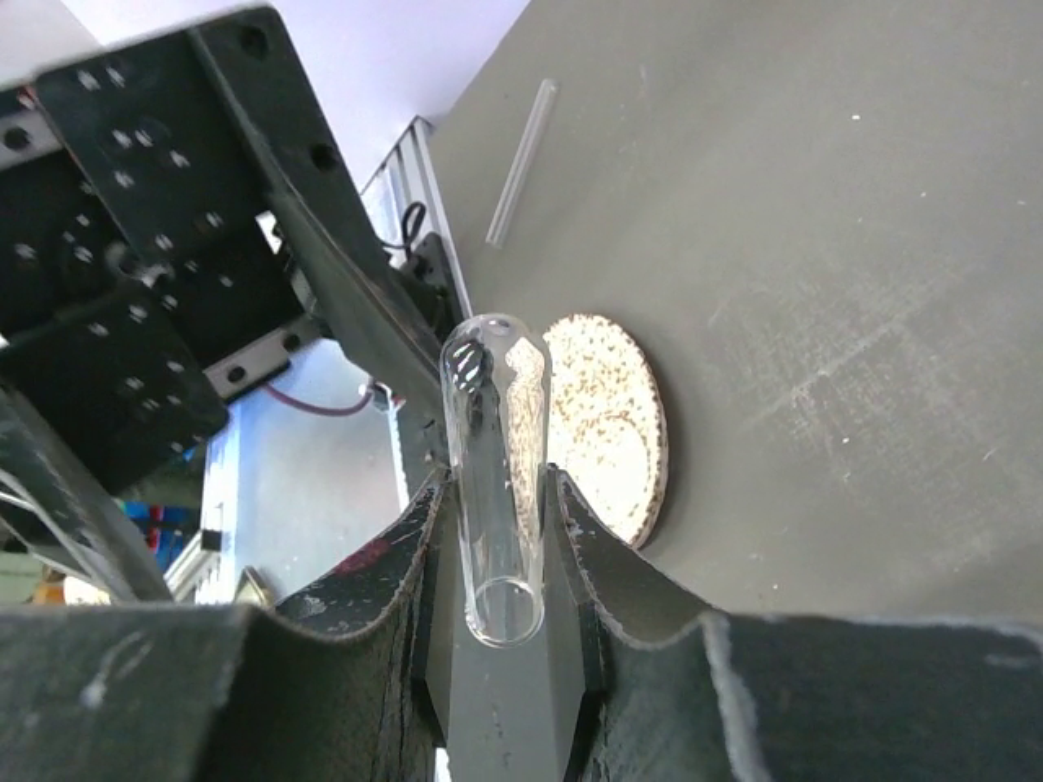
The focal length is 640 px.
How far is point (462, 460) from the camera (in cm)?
12.1
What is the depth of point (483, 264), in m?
0.546
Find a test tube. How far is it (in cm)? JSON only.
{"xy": [494, 362], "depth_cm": 10.6}
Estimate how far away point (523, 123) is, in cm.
56.4
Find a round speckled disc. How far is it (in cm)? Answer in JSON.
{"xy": [607, 439], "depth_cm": 38.1}
